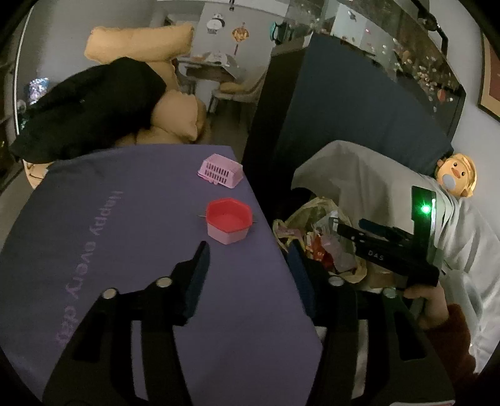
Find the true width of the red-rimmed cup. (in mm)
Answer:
Looks like 64 mm.
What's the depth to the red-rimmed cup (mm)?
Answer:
Approximately 271 mm.
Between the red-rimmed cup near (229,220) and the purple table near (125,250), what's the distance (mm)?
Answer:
155 mm
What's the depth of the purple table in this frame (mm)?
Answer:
215 mm.
